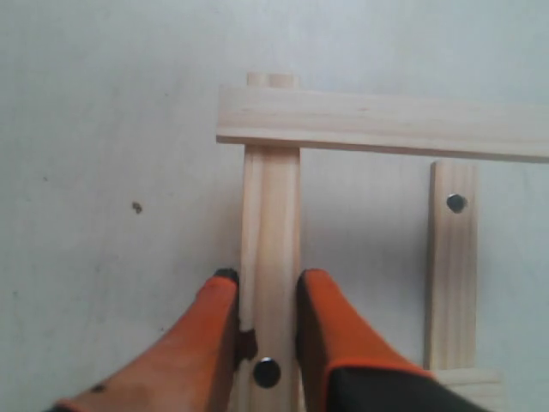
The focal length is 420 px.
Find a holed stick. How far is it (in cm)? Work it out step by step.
Pixel: (451, 257)
Endpoints: (428, 264), (476, 266)
Size in the image = sqrt((476 - 428)^2 + (266 - 264)^2) = 48 px
Physical size ≈ 2.0 cm
Distance from the camera = focal length * physical size / size in the image = 420 * 2.0 / 48 = 17.5 cm
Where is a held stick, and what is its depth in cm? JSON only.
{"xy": [272, 215], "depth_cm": 10.7}
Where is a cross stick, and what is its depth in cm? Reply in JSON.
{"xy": [377, 124], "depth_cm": 10.5}
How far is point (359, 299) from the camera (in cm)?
17.6
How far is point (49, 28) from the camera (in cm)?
19.0
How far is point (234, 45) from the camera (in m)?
0.192
